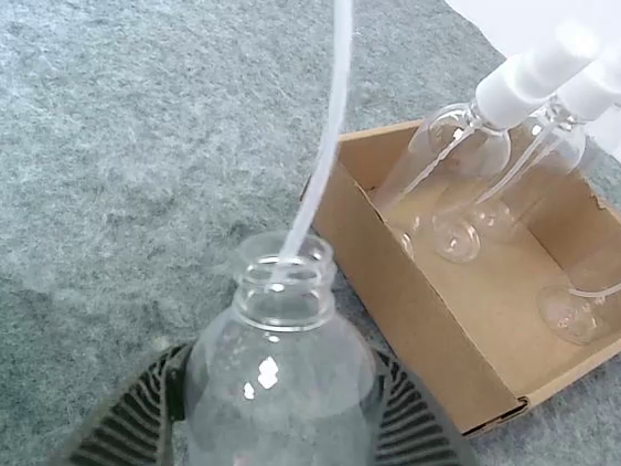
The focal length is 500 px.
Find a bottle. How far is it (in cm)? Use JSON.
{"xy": [281, 396], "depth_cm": 10.5}
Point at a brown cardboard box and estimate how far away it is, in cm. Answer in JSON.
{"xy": [463, 306], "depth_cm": 28.5}
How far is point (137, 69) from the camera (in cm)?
31.3
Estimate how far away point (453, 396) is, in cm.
22.5
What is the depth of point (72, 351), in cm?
21.0
